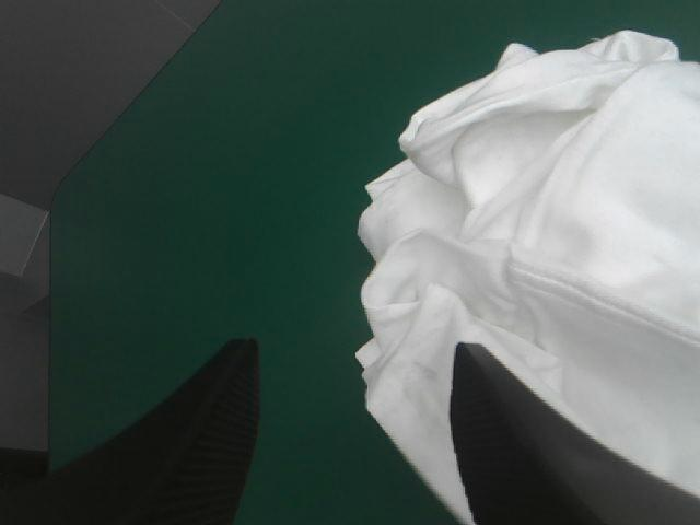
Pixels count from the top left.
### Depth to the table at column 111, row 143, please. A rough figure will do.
577 millimeters

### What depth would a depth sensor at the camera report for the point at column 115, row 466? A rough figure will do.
71 millimeters

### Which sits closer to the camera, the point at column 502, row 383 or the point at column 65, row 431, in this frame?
The point at column 502, row 383

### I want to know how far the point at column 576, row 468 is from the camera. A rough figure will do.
72 millimeters

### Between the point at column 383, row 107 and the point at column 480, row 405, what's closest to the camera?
The point at column 480, row 405

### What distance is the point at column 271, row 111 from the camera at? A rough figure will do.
411 millimeters

